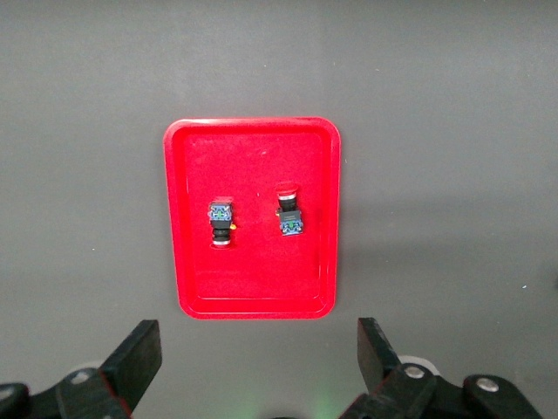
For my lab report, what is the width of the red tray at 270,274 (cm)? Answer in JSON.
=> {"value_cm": 26.5}
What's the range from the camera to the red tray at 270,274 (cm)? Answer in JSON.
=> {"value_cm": 58.7}
